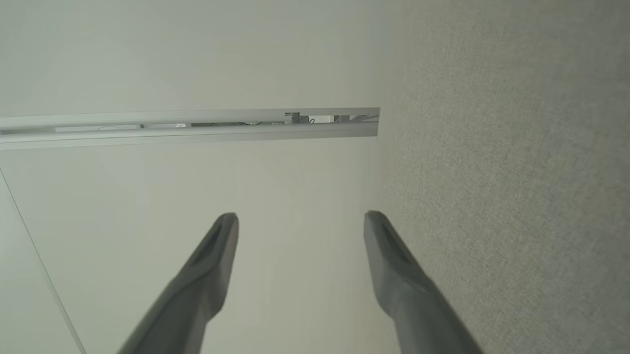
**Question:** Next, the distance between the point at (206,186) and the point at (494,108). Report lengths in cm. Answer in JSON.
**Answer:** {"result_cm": 71.7}

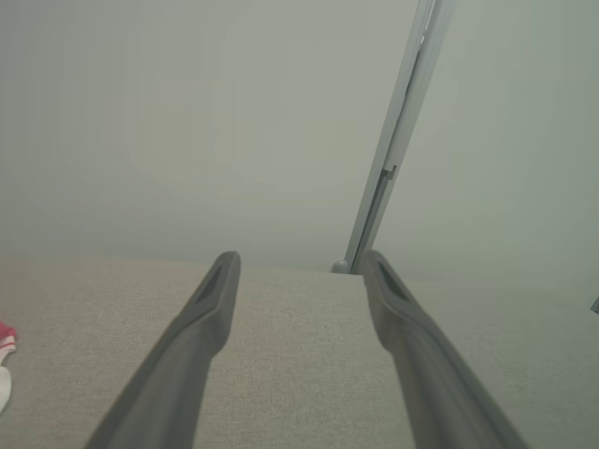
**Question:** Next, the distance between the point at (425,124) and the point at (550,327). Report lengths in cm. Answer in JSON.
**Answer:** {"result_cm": 47.4}

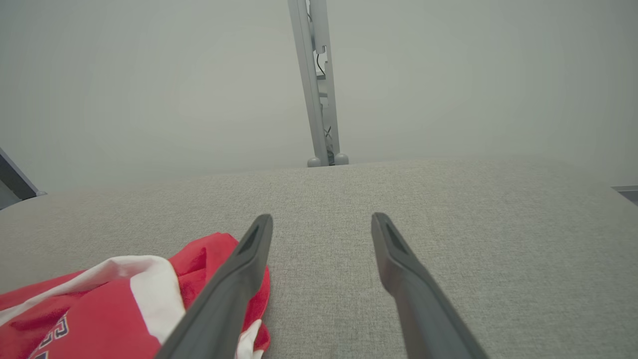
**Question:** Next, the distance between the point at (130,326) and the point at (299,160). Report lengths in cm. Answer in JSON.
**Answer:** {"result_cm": 59.4}

